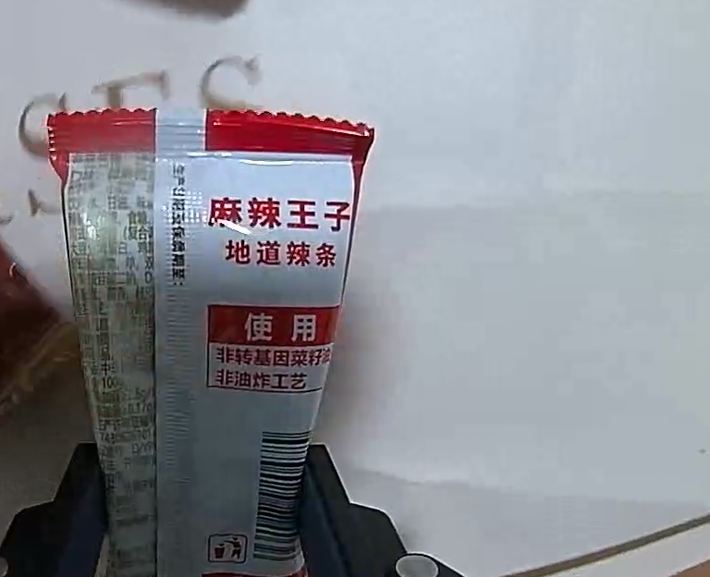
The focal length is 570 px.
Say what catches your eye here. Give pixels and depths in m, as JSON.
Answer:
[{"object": "red-and-silver spicy-strip packet", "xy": [213, 352], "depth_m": 0.100}]

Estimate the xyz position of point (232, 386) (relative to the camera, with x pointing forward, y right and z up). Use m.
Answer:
(0.102, -0.022, -0.018)

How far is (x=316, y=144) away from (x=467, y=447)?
14.9 cm

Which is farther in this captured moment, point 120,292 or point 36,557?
point 120,292

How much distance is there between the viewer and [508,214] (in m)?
0.195

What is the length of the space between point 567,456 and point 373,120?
5.90 inches

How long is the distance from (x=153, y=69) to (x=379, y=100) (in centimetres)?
7.3

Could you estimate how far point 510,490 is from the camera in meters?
0.216

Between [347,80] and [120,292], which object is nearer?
[120,292]

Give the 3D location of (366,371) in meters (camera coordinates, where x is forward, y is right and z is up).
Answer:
(0.196, 0.004, -0.028)

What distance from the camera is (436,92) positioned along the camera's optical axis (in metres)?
0.184

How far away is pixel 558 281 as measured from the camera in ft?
0.665

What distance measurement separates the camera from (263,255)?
98mm

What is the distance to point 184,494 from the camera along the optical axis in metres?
0.108

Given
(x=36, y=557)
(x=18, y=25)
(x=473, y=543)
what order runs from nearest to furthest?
(x=36, y=557), (x=18, y=25), (x=473, y=543)

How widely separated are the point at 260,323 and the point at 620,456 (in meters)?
0.194

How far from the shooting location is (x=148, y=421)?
10.1 cm

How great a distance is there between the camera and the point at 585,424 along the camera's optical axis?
0.216 meters
